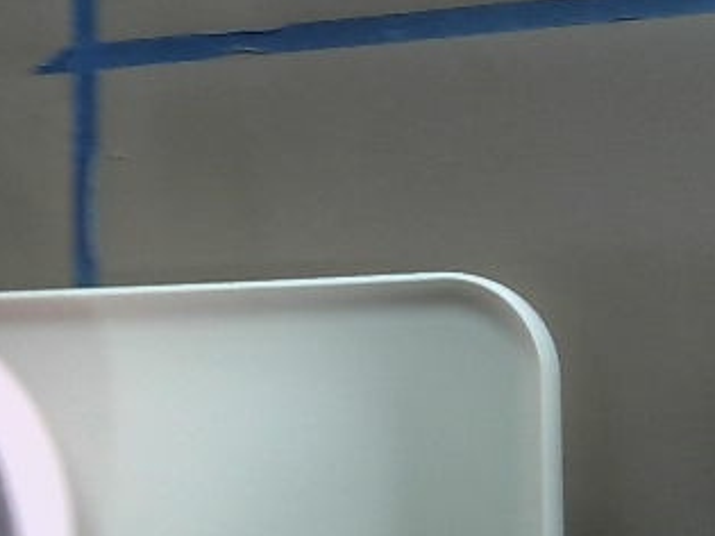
I want to know how far pixel (693, 55) is from the camera. Answer in cm. Digits only.
34.6
Give me the depth of pixel (355, 280). Answer in cm. Digits only.
36.1
Where along the depth axis is pixel (464, 523), counting from the camera? Answer in cm. Digits only.
35.1
Estimate the distance between the camera and pixel (191, 403). Answer in cm. Digits only.
37.1
